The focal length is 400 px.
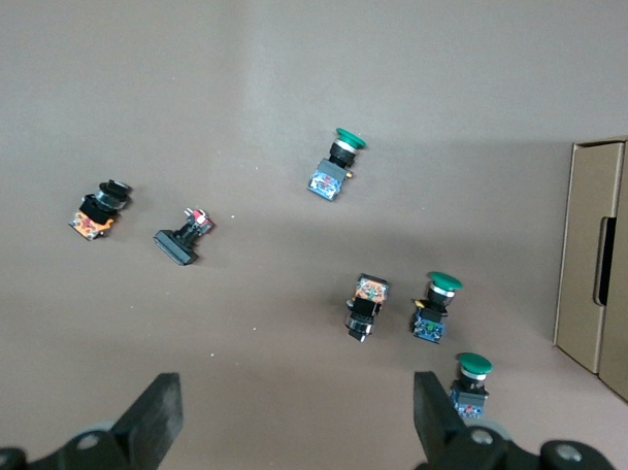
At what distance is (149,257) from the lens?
512mm

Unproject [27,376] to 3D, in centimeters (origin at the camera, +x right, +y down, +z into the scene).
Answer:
(-39.4, 19.5, 55.0)

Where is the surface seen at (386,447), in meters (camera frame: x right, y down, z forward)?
(0.095, 0.280, 0.516)

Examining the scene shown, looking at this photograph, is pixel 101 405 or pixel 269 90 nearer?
pixel 269 90

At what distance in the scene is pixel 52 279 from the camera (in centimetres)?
52.8

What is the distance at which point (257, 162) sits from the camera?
484 mm

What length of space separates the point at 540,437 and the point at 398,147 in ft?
1.345

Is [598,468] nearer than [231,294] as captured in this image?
Yes

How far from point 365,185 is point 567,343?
29.8 cm

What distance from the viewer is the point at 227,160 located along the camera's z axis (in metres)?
0.487

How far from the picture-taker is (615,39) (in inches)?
17.02

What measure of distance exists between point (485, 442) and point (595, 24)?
513 mm

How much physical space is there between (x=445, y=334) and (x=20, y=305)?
56.0 cm

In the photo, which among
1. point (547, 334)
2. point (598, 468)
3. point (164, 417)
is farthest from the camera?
point (547, 334)

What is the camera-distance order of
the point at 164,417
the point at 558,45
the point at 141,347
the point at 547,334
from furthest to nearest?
the point at 141,347, the point at 547,334, the point at 558,45, the point at 164,417

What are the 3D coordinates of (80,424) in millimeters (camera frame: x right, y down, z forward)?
(-323, 263, 552)

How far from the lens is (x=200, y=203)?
49.7 centimetres

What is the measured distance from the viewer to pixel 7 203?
0.519 meters

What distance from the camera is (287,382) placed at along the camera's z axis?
1.696ft

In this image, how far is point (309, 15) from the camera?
45.8cm

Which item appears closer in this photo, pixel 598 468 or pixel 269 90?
pixel 598 468

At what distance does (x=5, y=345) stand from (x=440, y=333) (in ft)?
1.892

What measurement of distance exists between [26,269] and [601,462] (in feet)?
2.054
